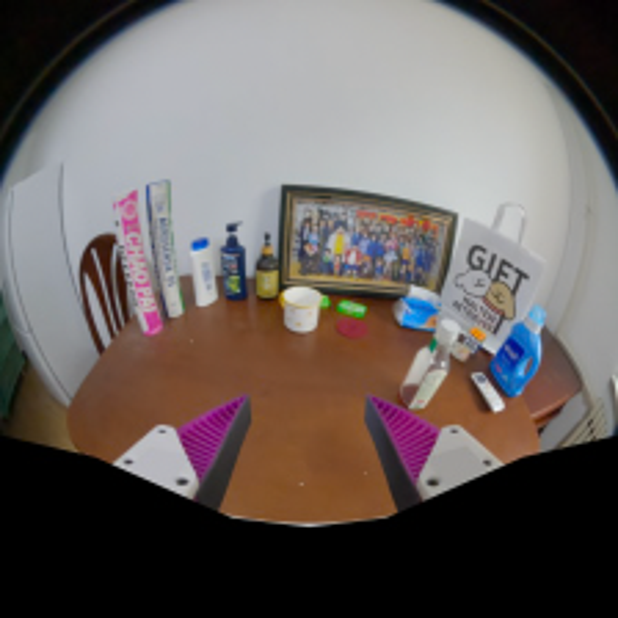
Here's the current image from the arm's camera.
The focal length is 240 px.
Depth of the white wall located at (332, 111) from the viewer? No need to be exact. 56cm
Work out whether point (478, 142) or the round wooden table located at (291, 387) is the more distant one. point (478, 142)
Kindly provide the distance between point (346, 404) and the round wooden table located at (291, 387). No need to be exact. 12cm
Point (324, 108) is it farther from camera than point (346, 404)? True or false? true
How far into the scene is point (235, 362), counting from the camera? No need to be exact. 51cm
I'm wondering how far point (235, 362) is from the white wall located at (332, 111). No need to be exact. 78cm
Distance from camera to point (412, 128): does it exceed 30cm? True or false? true
